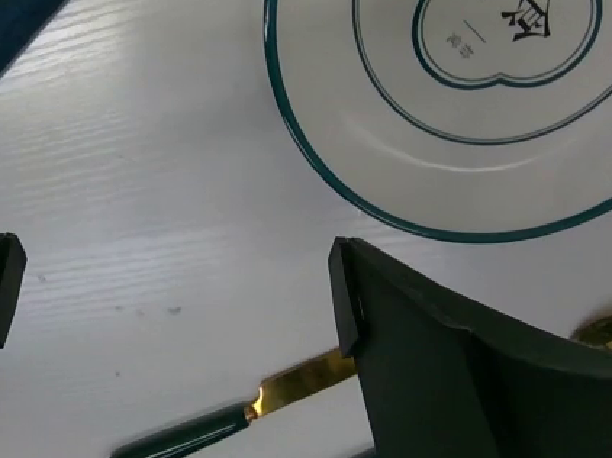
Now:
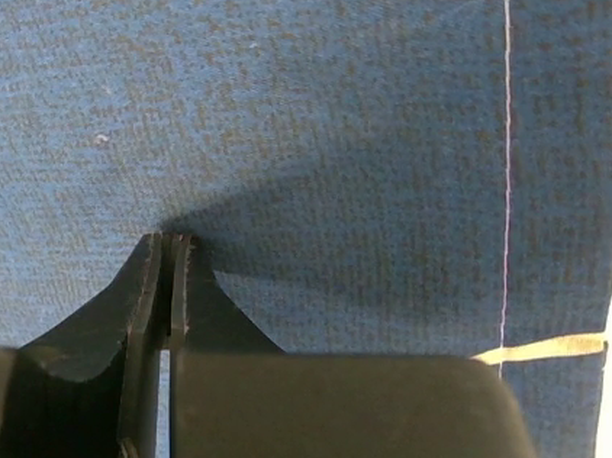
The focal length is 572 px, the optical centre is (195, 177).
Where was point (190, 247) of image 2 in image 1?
on the gripper
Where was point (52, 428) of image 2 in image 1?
on the gripper
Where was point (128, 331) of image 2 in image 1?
on the gripper
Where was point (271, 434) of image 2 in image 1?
on the gripper
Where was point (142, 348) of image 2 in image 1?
on the gripper
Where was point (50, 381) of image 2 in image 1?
on the gripper
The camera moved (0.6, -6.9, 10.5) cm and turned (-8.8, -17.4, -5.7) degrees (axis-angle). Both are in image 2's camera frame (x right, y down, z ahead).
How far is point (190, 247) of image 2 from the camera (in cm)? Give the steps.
Same point in image 1: it moves with the camera, so can't triangulate
Estimated depth: about 13.3 cm
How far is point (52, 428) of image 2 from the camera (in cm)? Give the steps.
Same point in image 1: it moves with the camera, so can't triangulate
Estimated depth: about 4.3 cm
